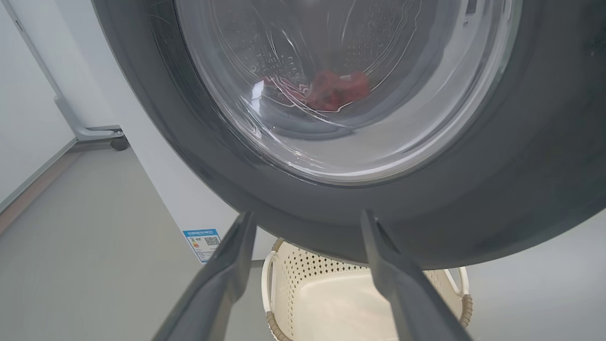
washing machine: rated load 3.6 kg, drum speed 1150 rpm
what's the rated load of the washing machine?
the washing machine's rated load is 3.6 kg.
Need depth of the surface at (92, 31) from the camera.
303 millimeters
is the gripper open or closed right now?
it's open
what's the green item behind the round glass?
it's red, not green
the depth at the wheeled stand leg seen at (100, 134)?
1038 millimeters
Are the camera and the surface at (18, 78) more than 450 millimeters apart?
Yes
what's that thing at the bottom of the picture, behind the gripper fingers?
it's a cream-colored basket with small holes in its sides.
